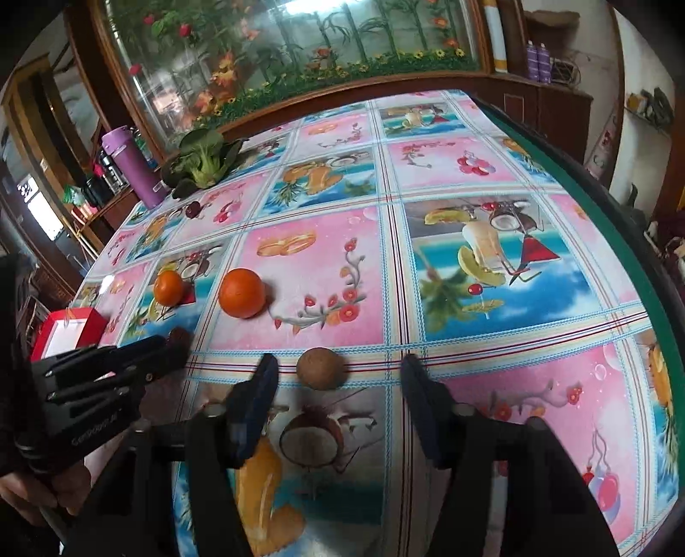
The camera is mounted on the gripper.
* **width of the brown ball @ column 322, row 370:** 25 millimetres.
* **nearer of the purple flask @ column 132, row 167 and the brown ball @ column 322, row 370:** The brown ball.
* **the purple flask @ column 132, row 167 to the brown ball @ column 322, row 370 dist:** 591 millimetres.
